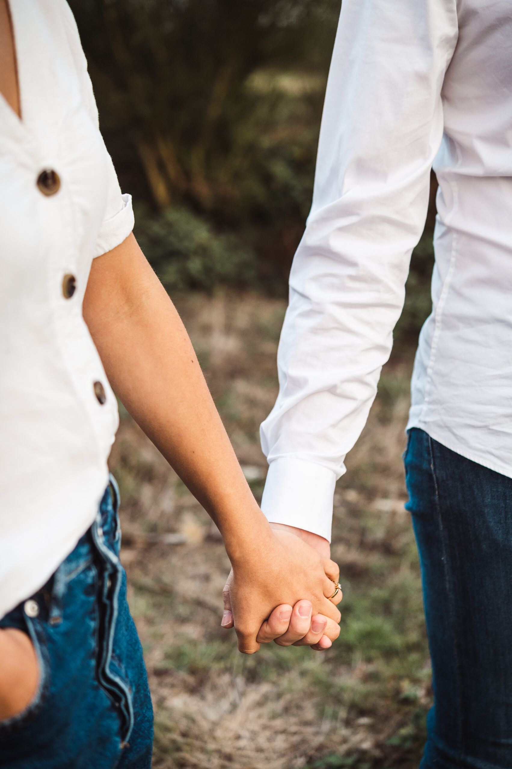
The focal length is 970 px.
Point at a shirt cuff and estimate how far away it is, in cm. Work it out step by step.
Pixel: (299, 495)
Opposite edges: (270, 463), (330, 537)
Apparent size = √((330 − 270)² + (537 − 463)²) = 95 px
Actual size ≈ 10.8 cm
Distance = focal length × actual size ÷ apparent size = 970 × 10.8 ÷ 95 = 110.3 cm
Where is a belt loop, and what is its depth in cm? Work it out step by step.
Pixel: (57, 596)
Opposite edges: (54, 624), (61, 563)
Apparent size = √((61 − 54)² + (624 − 563)²) = 61 px
Actual size ≈ 4.9 cm
Distance = focal length × actual size ÷ apparent size = 970 × 4.9 ÷ 61 = 77.9 cm
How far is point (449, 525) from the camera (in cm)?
106.8
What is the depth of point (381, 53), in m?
1.003
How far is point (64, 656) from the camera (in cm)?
77.0
